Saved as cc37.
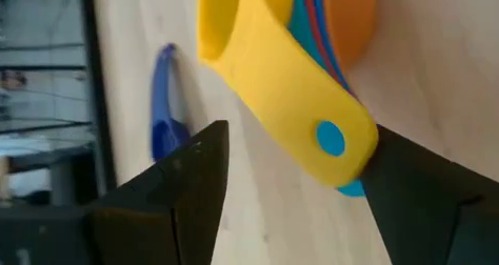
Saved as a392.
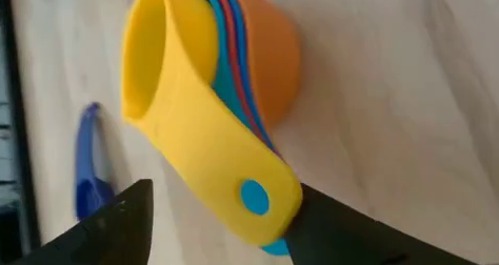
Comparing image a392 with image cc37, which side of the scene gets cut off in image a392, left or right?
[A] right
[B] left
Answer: [B] left
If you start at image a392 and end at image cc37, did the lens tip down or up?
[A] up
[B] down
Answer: [B] down
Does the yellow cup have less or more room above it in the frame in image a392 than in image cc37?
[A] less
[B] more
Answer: [B] more
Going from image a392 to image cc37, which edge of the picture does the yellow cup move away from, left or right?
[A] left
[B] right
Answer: [A] left
